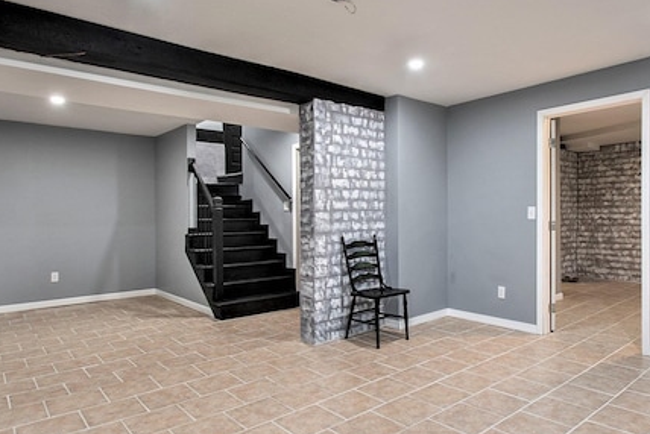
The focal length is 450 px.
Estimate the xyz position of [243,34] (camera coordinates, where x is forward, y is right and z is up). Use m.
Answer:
(3.00, -0.53, 1.22)

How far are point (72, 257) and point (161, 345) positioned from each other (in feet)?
9.32

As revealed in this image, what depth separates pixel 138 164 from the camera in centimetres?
688

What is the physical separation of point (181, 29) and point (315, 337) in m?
2.73

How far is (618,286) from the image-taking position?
6690 mm

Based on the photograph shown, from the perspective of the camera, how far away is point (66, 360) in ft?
13.3

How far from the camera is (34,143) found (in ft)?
20.1

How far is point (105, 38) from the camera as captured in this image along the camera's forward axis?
9.69 ft

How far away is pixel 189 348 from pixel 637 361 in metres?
3.75

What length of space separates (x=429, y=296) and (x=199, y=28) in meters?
3.42

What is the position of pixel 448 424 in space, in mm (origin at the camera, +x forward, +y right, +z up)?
(2527, 706, -1162)

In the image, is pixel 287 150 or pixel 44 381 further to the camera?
pixel 287 150

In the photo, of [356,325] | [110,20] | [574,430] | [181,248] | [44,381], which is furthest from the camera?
[181,248]

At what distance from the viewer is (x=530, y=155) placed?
13.7 feet

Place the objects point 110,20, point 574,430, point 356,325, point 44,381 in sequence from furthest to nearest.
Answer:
point 356,325 → point 44,381 → point 110,20 → point 574,430

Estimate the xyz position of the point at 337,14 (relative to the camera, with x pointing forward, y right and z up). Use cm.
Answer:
(266, 9, 123)

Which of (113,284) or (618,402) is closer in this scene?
(618,402)

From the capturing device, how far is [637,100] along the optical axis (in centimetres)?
343

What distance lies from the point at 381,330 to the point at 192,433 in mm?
2361

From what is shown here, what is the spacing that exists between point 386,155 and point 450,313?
1927 mm

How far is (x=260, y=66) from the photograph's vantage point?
3649 mm

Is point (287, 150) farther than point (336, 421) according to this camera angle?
Yes

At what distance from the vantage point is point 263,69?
12.0ft
